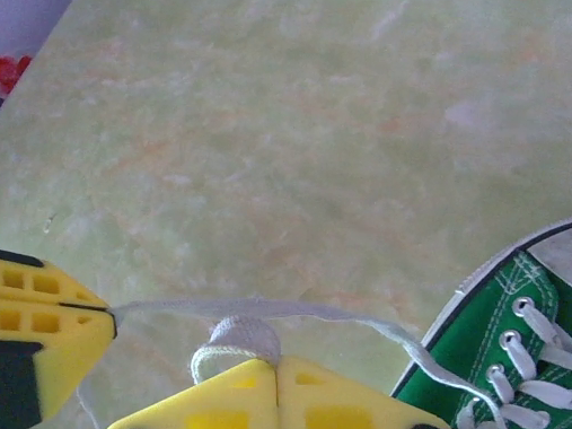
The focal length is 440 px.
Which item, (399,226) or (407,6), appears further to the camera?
(407,6)

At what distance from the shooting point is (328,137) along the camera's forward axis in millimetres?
320

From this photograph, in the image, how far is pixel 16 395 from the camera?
0.146m

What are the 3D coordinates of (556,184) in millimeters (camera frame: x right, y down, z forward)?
(153, -17, 253)

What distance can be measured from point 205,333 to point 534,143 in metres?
0.243

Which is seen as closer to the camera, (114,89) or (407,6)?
(407,6)

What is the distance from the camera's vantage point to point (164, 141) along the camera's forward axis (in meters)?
0.381

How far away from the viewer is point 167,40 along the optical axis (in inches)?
16.63

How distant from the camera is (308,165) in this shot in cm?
31.9

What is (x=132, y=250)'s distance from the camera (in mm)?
357

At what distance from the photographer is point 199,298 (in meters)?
0.318

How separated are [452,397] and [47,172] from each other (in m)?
0.408

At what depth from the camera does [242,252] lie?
1.039 ft

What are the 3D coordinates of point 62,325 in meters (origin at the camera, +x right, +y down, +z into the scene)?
(-0.082, 0.041, 0.158)

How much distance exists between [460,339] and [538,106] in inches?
5.99

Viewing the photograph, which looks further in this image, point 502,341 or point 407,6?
point 407,6

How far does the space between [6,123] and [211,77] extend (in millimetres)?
277

